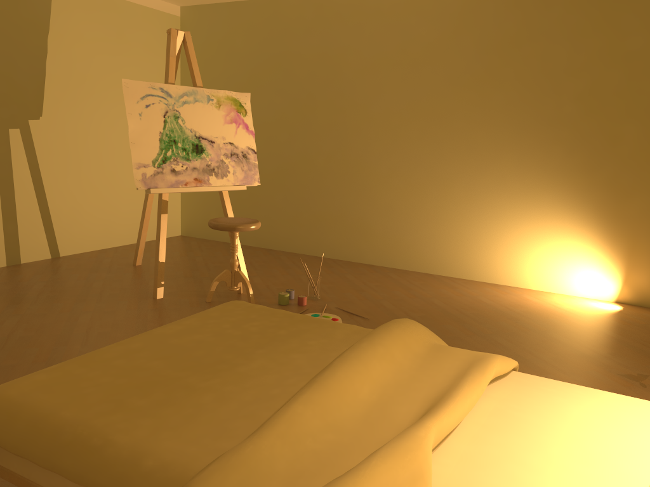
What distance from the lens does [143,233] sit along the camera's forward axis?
462cm

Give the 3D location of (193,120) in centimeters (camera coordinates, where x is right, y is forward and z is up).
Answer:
(-94, 400, 87)

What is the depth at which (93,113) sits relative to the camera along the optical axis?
5.05 meters

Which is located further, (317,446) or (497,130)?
(497,130)

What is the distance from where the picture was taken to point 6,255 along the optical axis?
4.50 meters

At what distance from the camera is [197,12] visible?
5.72m

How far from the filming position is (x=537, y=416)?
1.54 metres

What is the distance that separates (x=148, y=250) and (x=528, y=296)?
11.2 feet

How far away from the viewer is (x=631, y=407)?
1.62 meters

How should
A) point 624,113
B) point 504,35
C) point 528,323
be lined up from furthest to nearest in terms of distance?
point 504,35 → point 624,113 → point 528,323

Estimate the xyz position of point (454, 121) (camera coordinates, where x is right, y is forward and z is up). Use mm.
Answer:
(1063, 4633, 1006)

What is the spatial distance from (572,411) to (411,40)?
12.5ft

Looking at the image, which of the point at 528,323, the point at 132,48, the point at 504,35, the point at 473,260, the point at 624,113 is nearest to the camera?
the point at 528,323

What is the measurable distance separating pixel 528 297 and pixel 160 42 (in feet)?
13.9

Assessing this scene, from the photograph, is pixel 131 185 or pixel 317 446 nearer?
pixel 317 446

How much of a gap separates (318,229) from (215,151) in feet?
5.15

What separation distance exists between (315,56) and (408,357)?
3.96 meters

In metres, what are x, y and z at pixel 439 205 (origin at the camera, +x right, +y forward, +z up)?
(0.97, 4.79, 0.32)

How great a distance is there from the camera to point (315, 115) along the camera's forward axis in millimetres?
5239

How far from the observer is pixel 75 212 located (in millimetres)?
5010

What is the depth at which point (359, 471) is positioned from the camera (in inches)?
40.0

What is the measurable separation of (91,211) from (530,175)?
12.6 feet

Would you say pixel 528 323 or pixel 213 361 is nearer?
pixel 213 361
